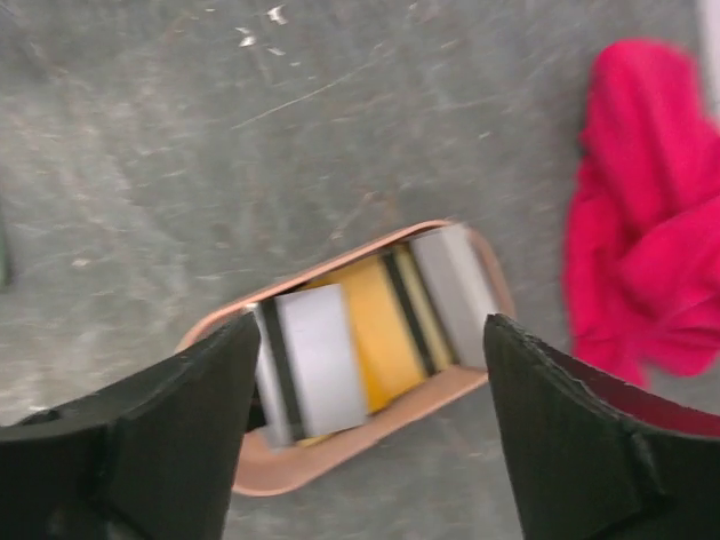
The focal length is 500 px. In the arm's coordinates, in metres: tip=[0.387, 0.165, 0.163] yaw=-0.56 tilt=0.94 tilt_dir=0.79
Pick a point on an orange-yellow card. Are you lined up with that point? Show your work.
Orange-yellow card: pixel (378, 328)
Spot straight below the gripper: (301, 300)
Gap right in the picture ≈ 0.048 m
Gap up in the picture ≈ -0.018 m
Picture right, in the arm's axes = (cos(yaw), sin(yaw)) = (cos(-0.56), sin(-0.56)) = (0.847, -0.531)
Picture up, in the arm's axes = (-sin(yaw), cos(yaw)) = (0.531, 0.847)
Move = gap right × picture right + gap up × picture up = 0.048 × (0.847, -0.531) + (-0.018) × (0.531, 0.847) = (0.031, -0.041) m
Goal = tip + move = (0.387, 0.165) + (0.031, -0.041) = (0.418, 0.124) m
Distance to move = √(0.031² + (-0.041)²) = 0.051 m
Lined up (within 0.02 m)? 0.051 ≥ 0.02, so no
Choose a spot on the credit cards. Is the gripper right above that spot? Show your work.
Credit cards: pixel (322, 358)
Spot straight below the gripper: (301, 300)
Gap right in the picture ≈ 0.013 m
Gap up in the picture ≈ -0.034 m
Picture right, in the arm's axes = (cos(yaw), sin(yaw)) = (cos(-0.56), sin(-0.56)) = (0.847, -0.531)
Picture up, in the arm's axes = (-sin(yaw), cos(yaw)) = (0.531, 0.847)
Move = gap right × picture right + gap up × picture up = 0.013 × (0.847, -0.531) + (-0.034) × (0.531, 0.847) = (-0.007, -0.036) m
Goal = tip + move = (0.387, 0.165) + (-0.007, -0.036) = (0.380, 0.129) m
Distance to move = √((-0.007)² + (-0.036)²) = 0.037 m
Lined up (within 0.02 m)? 0.037 ≥ 0.02, so no
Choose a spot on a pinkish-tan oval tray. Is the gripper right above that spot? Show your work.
Pinkish-tan oval tray: pixel (281, 471)
Spot straight below the gripper: (301, 300)
Gap right in the picture ≈ -0.012 m
Gap up in the picture ≈ -0.095 m
Picture right, in the arm's axes = (cos(yaw), sin(yaw)) = (cos(-0.56), sin(-0.56)) = (0.847, -0.531)
Picture up, in the arm's axes = (-sin(yaw), cos(yaw)) = (0.531, 0.847)
Move = gap right × picture right + gap up × picture up = -0.012 × (0.847, -0.531) + (-0.095) × (0.531, 0.847) = (-0.061, -0.074) m
Goal = tip + move = (0.387, 0.165) + (-0.061, -0.074) = (0.326, 0.091) m
Distance to move = √((-0.061)² + (-0.074)²) = 0.096 m
Lined up (within 0.02 m)? 0.096 ≥ 0.02, so no
